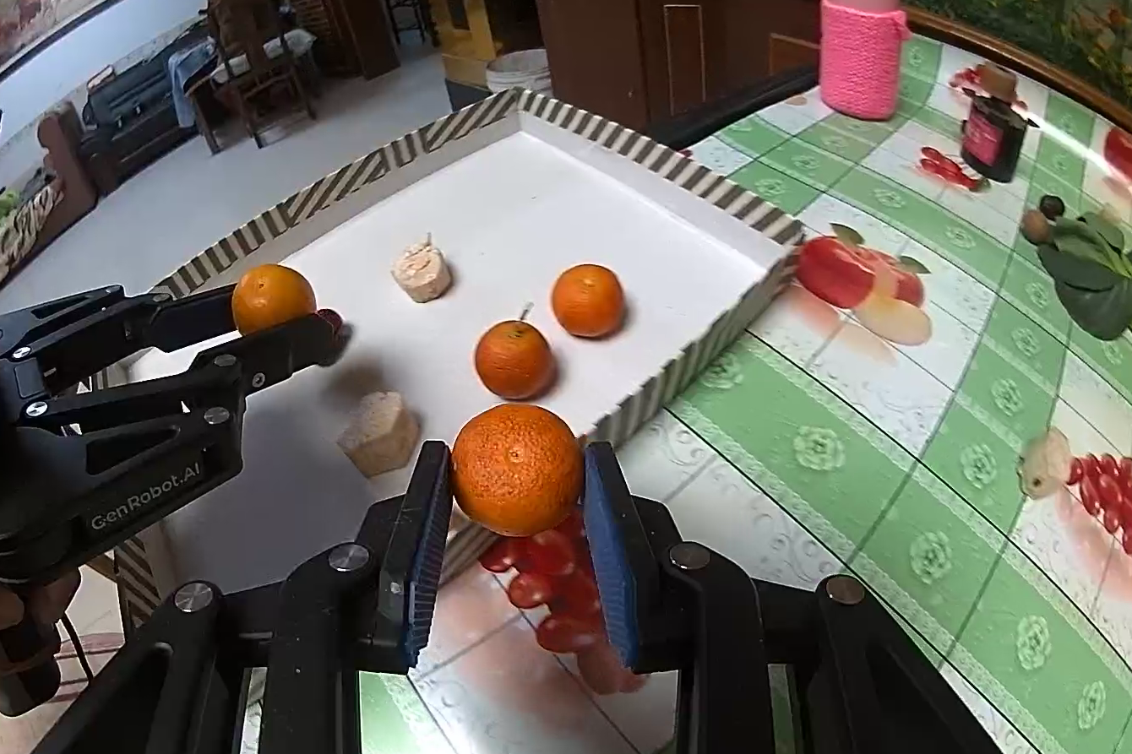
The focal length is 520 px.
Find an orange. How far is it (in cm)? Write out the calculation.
Position in the image: (514, 459)
Endpoints: (517, 404), (517, 536)
Span in the image = 536 − 404 = 132 px
Actual span ≈ 3.0 cm
Depth = focal length × actual span / span in the image = 520 × 3.0 / 132 = 11.8 cm
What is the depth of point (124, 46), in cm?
319.0
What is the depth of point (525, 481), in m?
0.106
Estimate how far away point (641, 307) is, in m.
0.241
